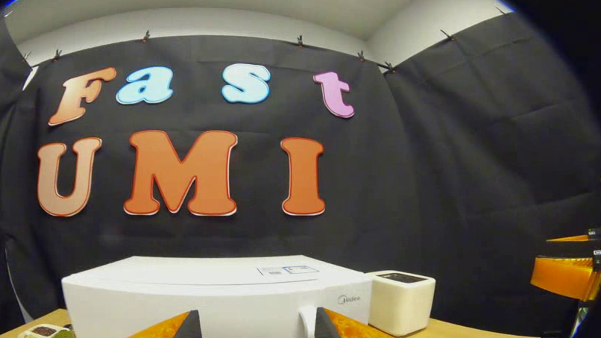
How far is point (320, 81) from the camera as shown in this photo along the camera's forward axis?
103.8cm

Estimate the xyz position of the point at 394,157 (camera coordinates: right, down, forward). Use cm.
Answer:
(43.1, -7.1, 103.2)

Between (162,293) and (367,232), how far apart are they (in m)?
0.78

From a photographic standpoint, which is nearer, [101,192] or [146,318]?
[146,318]

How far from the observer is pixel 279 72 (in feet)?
3.25

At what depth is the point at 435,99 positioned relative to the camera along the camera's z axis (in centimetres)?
94.9

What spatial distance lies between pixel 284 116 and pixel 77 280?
0.85m

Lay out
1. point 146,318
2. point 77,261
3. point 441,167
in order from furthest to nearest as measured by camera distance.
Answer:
point 441,167
point 77,261
point 146,318

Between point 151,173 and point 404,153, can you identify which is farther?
point 404,153

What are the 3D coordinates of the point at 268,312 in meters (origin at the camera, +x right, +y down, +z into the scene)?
(-0.030, 0.186, 0.227)

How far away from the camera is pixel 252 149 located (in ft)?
2.62

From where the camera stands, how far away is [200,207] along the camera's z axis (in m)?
0.67

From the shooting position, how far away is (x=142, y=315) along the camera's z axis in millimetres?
178

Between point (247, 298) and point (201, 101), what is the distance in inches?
31.52

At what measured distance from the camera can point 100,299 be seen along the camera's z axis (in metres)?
0.17

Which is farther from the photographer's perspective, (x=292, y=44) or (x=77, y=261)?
(x=292, y=44)

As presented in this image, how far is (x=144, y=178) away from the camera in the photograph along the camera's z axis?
63.6 cm

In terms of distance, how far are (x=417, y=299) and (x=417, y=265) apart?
47.4 centimetres

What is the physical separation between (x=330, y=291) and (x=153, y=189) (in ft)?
2.12

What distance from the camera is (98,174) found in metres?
0.58

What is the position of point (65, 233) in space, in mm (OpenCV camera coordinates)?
(-773, 209, 475)

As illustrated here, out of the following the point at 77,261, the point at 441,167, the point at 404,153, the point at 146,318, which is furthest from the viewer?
the point at 404,153

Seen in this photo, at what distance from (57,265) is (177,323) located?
86.6 cm
